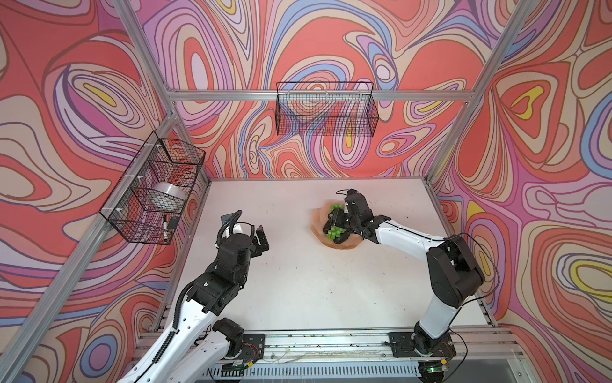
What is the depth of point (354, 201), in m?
0.722
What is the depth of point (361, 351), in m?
0.741
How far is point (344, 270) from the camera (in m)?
0.925
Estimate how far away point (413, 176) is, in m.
1.292
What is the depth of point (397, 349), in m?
0.740
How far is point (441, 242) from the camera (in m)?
0.521
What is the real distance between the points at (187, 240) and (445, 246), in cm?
100.6
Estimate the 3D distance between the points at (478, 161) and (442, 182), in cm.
26.9
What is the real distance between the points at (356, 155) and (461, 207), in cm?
52.3
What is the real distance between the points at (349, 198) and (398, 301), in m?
0.433
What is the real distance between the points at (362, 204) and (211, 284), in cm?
47.2
